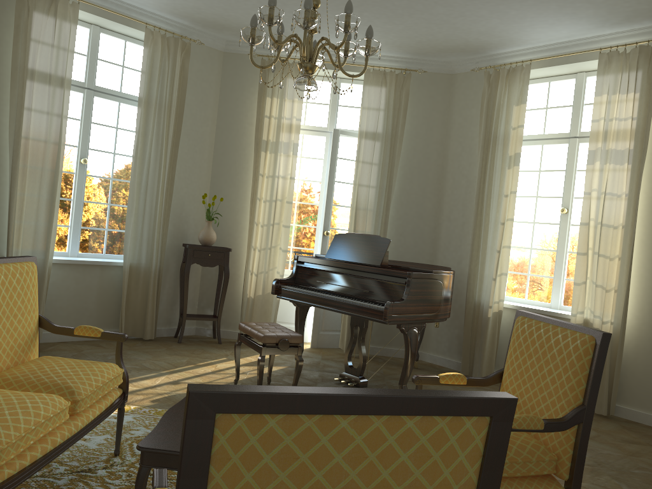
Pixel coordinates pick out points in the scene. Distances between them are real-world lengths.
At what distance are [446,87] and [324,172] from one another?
181cm

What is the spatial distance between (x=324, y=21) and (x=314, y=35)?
1.50 feet

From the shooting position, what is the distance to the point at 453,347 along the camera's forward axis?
6577 millimetres

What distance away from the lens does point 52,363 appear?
9.39 feet

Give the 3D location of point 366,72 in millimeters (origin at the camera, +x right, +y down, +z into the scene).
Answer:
(479, -2041, 6691)

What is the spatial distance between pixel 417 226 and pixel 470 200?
711 mm

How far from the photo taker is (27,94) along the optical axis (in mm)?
5327

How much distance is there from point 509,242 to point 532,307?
2.39 feet

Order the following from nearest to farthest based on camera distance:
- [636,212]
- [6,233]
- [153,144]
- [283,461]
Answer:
1. [283,461]
2. [636,212]
3. [6,233]
4. [153,144]

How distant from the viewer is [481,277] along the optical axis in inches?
245

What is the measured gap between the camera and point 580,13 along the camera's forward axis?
16.6ft

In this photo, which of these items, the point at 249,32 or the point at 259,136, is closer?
the point at 249,32

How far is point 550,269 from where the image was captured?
6.13 metres

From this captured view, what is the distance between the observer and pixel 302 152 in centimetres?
721

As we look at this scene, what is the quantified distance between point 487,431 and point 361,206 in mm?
5563

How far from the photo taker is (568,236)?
5985mm

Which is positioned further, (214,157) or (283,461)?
(214,157)

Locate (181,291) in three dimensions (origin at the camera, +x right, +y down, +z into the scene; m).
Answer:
(-1.69, 0.55, 6.62)

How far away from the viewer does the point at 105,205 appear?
6.39 m

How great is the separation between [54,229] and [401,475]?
5309mm

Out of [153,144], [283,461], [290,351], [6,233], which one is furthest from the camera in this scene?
[153,144]

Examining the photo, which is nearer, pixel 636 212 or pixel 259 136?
pixel 636 212

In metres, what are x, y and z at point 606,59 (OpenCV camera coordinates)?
(2.66, -1.75, 5.36)
